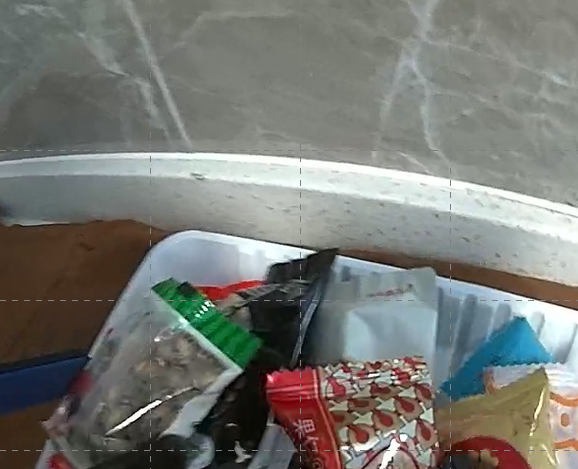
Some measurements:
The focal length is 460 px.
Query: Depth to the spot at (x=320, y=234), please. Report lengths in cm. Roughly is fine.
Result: 21
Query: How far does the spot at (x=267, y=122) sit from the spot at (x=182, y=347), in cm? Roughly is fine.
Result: 10
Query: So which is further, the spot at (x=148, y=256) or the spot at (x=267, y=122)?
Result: spot at (x=148, y=256)
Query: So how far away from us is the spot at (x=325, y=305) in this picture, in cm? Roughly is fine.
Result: 16
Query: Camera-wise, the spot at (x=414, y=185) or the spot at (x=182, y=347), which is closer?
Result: spot at (x=182, y=347)
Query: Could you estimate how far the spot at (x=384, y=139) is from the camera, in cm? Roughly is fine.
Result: 18
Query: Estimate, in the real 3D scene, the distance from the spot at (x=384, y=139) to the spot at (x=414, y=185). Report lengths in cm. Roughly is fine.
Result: 2
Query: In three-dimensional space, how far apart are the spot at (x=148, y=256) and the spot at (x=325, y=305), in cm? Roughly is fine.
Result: 11
